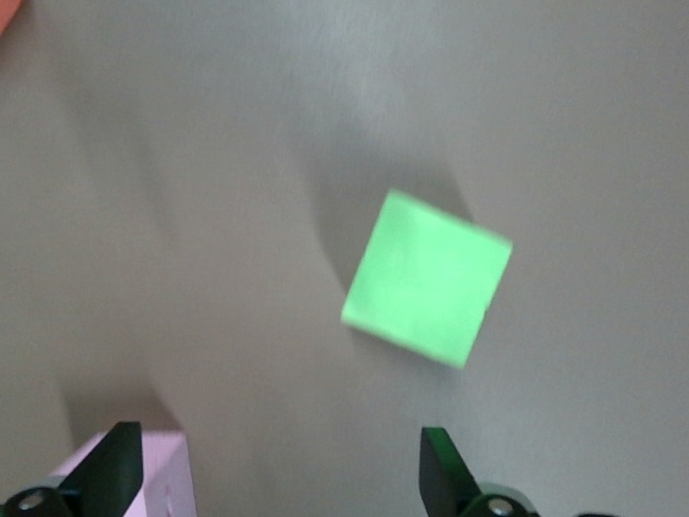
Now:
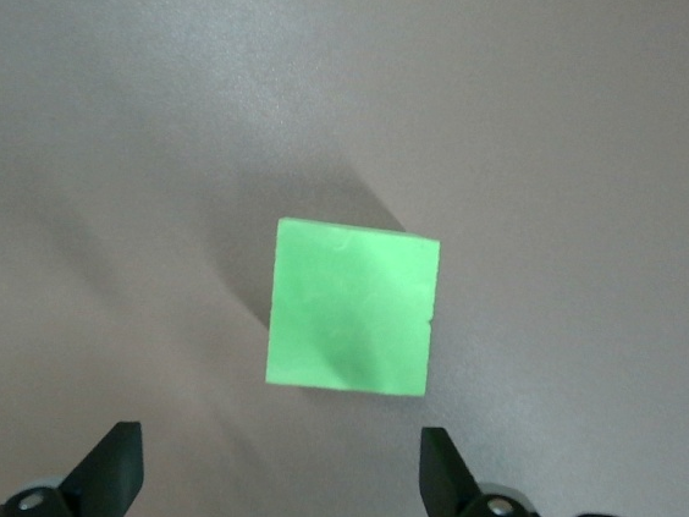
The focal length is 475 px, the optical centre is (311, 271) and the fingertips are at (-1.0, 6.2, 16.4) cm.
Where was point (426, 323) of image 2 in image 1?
[483, 308]
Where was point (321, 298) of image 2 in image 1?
[403, 266]
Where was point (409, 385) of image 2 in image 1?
[453, 356]
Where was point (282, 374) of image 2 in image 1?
[355, 316]
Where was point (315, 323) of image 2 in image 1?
[392, 284]
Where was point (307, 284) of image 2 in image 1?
[395, 251]
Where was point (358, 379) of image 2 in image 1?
[415, 336]
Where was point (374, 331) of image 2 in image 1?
[438, 302]
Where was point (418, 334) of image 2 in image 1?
[473, 314]
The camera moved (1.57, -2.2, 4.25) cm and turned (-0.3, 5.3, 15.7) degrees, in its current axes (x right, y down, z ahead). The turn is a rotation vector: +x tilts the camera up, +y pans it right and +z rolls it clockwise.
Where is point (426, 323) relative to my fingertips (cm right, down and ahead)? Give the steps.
In image 1: (483, 308)
Lens distortion: small
Corrected for the turn = (483, 308) rotated by (0.3, -5.3, -15.7) degrees = (438, 264)
Shift in y = 264 - 323 = -59 px
Pixels from centre = 264 - 271 = -7 px
Depth = (focal length * move down - pixels from centre * move ahead) / shift = (475 * (-2.2) - (-7) * 4.25) / (-59) = (-1045 - (-29.75)) / (-59) = -1015.25 / (-59) = 17.2 cm
Right of the camera = (x - centre x) * depth / focal length = (426 - 311) * 17.2 / 475 = 4.2 cm
Down from the camera = (y - centre y) * depth / focal length = (323 - 271) * 17.2 / 475 = 1.9 cm
Offset = (right, down, depth) - fingertips = (4.2, 1.9, 17.2) - (-1.0, 6.2, 16.4) = (5.2, -4.3, 0.8) cm
Would closing now pinch that exact spot? no
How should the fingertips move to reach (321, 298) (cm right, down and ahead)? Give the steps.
In image 1: (403, 266)
Lens distortion: small
Corrected for the turn = (403, 266) rotated by (0.3, -5.3, -15.7) degrees = (354, 245)
Shift in y = 245 - 298 = -53 px
Pixels from centre = 245 - 271 = -26 px
Depth = (focal length * move down - pixels from centre * move ahead) / shift = (475 * (-2.2) - (-26) * 4.25) / (-53) = (-1045 - (-110.5)) / (-53) = -934.5 / (-53) = 17.6 cm
Right of the camera = (x - centre x) * depth / focal length = (321 - 311) * 17.6 / 475 = 0.4 cm
Down from the camera = (y - centre y) * depth / focal length = (298 - 271) * 17.6 / 475 = 1.0 cm
Offset = (right, down, depth) - fingertips = (0.4, 1.0, 17.6) - (-1.0, 6.2, 16.4) = (1.4, -5.2, 1.2) cm
Would closing now pinch that exact spot? no
